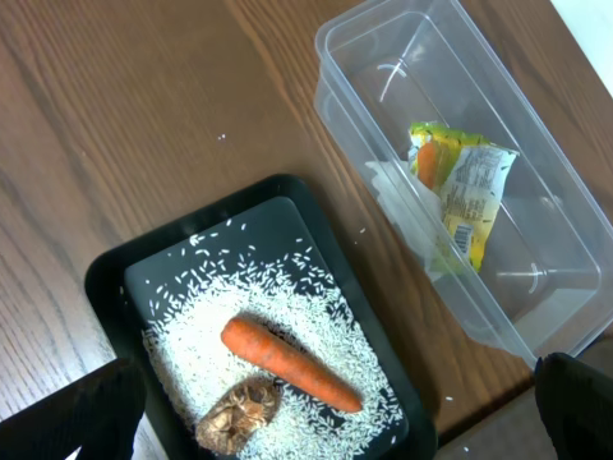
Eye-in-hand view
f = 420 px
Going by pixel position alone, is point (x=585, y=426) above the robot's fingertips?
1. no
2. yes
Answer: 1
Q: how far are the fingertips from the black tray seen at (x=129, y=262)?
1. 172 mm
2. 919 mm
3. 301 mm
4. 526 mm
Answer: 3
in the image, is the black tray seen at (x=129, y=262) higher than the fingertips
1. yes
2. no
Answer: 1
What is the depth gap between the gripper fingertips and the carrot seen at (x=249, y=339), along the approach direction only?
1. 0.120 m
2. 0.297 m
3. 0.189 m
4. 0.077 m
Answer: 3
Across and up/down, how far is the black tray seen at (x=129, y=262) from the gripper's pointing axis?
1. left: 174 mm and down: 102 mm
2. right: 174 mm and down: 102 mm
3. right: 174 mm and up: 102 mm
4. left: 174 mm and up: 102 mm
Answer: 1
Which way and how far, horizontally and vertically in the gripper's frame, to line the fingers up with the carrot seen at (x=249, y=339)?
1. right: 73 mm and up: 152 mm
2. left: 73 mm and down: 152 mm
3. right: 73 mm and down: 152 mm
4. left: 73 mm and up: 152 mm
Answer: 2
